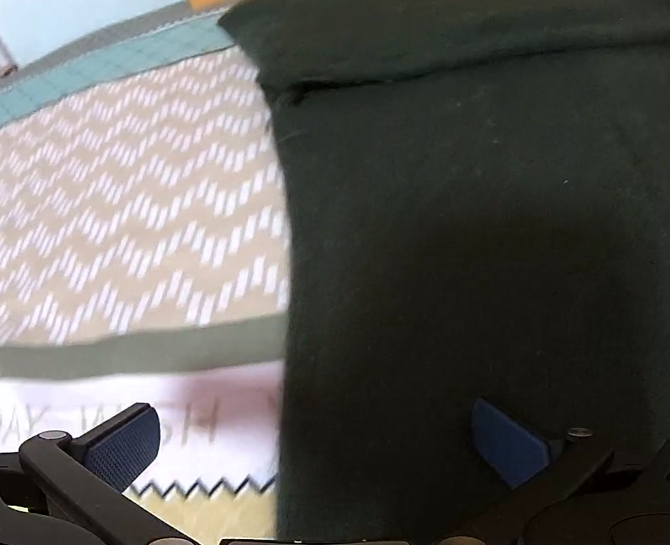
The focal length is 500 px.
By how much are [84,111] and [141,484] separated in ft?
1.068

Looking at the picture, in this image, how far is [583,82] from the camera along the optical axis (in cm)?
25.2

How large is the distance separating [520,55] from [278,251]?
20.2cm

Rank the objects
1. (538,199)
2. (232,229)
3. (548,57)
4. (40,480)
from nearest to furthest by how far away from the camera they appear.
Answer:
(40,480)
(538,199)
(232,229)
(548,57)

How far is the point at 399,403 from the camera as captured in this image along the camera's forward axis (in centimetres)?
16.4

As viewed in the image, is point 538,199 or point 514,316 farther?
point 538,199

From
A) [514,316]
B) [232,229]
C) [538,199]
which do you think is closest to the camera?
[514,316]

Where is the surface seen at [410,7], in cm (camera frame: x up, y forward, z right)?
(18.3, 30.5, 5.3)

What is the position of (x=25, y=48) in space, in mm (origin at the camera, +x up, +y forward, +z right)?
(293, 497, -395)

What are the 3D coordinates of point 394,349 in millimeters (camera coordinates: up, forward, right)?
(-28, 177, 21)

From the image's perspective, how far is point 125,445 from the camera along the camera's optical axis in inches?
4.41

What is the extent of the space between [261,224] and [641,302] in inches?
6.75

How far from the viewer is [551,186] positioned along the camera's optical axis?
0.209m

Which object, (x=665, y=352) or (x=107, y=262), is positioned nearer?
(x=665, y=352)

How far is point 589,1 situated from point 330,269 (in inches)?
10.87

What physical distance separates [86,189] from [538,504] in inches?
12.28

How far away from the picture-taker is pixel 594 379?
15.2 cm

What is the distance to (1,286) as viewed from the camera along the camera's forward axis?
254 mm

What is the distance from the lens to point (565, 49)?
0.273 metres

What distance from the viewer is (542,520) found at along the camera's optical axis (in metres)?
0.063

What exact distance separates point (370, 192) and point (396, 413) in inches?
4.27

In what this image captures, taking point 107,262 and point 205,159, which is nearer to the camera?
point 107,262

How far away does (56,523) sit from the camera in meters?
0.060
